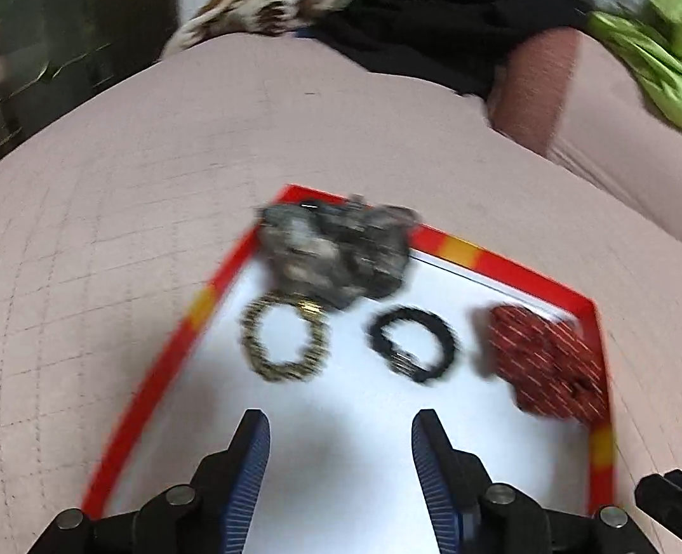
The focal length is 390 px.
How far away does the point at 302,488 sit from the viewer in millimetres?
174

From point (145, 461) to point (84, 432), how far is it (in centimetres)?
4.5

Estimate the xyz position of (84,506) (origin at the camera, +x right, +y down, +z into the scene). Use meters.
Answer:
(-0.117, 0.100, 0.125)

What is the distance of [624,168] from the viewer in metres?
0.476

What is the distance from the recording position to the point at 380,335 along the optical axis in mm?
238

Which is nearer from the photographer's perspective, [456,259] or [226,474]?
[226,474]

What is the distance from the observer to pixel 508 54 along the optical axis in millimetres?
519

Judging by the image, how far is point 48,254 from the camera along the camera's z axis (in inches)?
10.05

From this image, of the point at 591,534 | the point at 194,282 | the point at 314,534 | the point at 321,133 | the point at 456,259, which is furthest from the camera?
the point at 321,133

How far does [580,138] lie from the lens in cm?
49.0

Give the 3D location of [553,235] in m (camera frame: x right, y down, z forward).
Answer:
(0.223, -0.049, 0.368)

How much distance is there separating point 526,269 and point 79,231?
0.365 meters

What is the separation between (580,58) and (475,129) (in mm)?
231

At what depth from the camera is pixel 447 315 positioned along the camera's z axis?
262 millimetres

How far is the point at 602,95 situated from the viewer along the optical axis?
44.8cm

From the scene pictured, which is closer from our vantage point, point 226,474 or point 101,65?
point 226,474

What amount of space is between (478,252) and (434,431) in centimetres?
20.7

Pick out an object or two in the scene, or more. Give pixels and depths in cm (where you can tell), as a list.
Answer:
- pale pink quilted bed cover [47,250]: 25.8 cm
- black beaded bracelet [412,342]
- gold beaded bracelet [285,342]
- tray [193,317]: 20.5 cm
